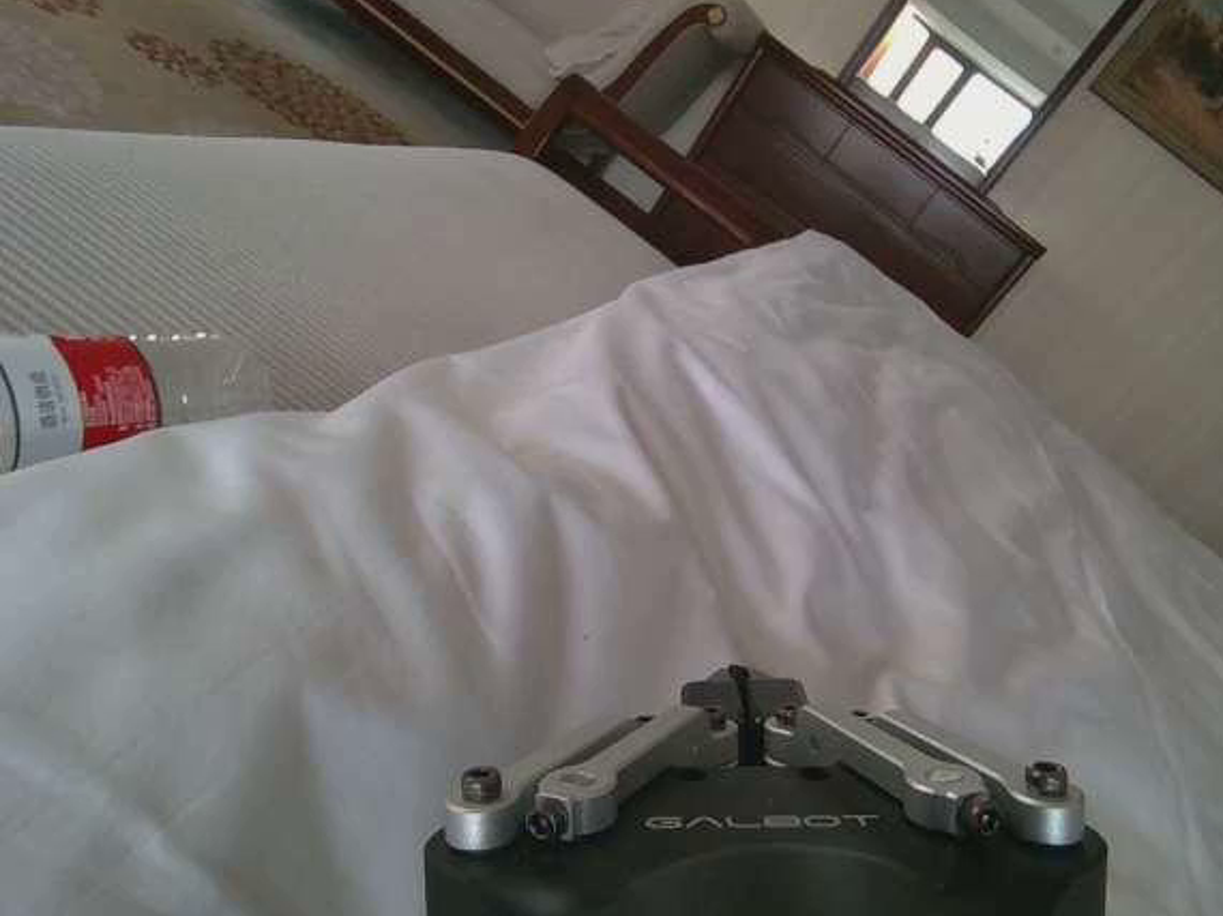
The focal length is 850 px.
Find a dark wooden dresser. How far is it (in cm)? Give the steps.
Pixel: (788, 140)
Endpoints: (730, 96), (999, 298)
Size in pixels = sqrt((999 - 730)^2 + (298 - 96)^2) = 336 px
Physical size ≈ 112.0 cm
Distance = focal length * physical size / size in pixels = 850 * 112.0 / 336 = 283.3 cm
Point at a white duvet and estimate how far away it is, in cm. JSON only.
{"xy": [273, 618], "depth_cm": 17.4}
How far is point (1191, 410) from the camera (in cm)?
324.6
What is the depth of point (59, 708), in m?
0.133
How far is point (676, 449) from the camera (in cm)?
39.2
